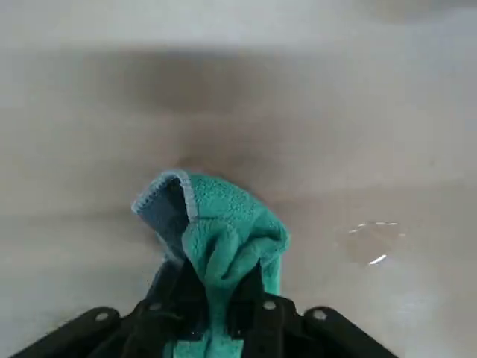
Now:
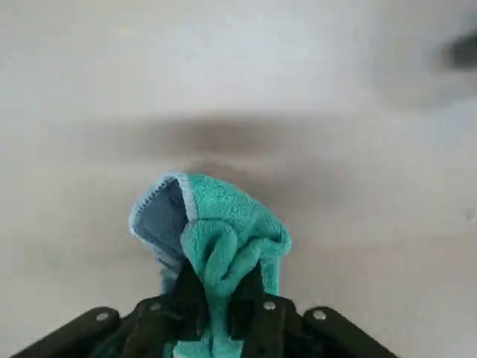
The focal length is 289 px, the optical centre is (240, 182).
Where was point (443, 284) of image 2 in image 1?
[388, 238]
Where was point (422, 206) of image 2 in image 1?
[380, 149]
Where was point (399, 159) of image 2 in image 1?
[361, 88]
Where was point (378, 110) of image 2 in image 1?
[343, 15]
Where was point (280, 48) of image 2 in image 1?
out of view
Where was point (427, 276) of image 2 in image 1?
[373, 229]
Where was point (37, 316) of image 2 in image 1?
out of view
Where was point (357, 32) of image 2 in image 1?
out of view
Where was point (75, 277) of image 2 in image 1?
out of view
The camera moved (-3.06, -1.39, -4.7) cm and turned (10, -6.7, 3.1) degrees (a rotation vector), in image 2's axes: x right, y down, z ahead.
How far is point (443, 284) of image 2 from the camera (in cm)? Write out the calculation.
In image 1: (388, 238)
Lens distortion: small
With the camera's turn undone = (388, 238) rotated by (-10, 6.7, -3.1) degrees = (448, 289)
Disparity in x = 448 - 443 = 5 px, too small to triangulate
Estimated depth ~ 25.2 cm
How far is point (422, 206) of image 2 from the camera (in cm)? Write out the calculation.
In image 1: (380, 149)
Lens distortion: small
With the camera's turn undone = (380, 149) rotated by (-10, 6.7, -3.1) degrees = (422, 190)
Disparity in y = 190 - 206 = -16 px
Pixels from centre = 190 - 182 = 8 px
Depth = (focal length * move down - pixels from centre * move ahead) / disparity = (289 * (-1.39) - 8 * (-4.7)) / (-16) = (-401.71 - (-37.6)) / (-16) = -364.11 / (-16) = 22.8 cm
